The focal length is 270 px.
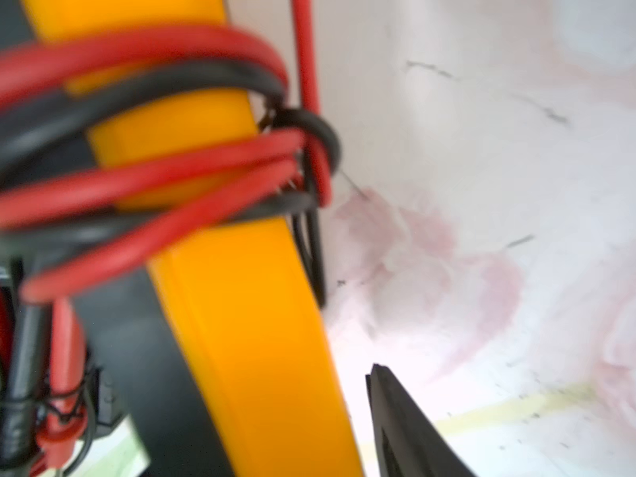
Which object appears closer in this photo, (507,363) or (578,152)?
(578,152)

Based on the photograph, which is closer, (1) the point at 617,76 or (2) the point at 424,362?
(1) the point at 617,76

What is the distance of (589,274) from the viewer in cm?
10.0

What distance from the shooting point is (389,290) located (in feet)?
0.353

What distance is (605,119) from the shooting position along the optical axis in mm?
86

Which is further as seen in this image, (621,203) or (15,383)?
(621,203)

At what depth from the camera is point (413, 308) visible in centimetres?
10.9

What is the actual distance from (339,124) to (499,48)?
0.168 ft

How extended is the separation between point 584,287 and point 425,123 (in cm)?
8.1

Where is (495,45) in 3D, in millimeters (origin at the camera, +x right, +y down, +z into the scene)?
(53, -54, 82)

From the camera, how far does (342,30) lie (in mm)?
83

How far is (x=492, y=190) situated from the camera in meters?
0.094

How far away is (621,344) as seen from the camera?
0.353 feet

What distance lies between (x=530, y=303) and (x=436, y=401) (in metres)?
0.054

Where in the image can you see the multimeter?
(243,331)

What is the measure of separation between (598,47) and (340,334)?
12.0 cm

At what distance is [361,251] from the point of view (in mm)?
104

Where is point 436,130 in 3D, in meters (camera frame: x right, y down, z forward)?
(0.039, -0.034, 0.090)
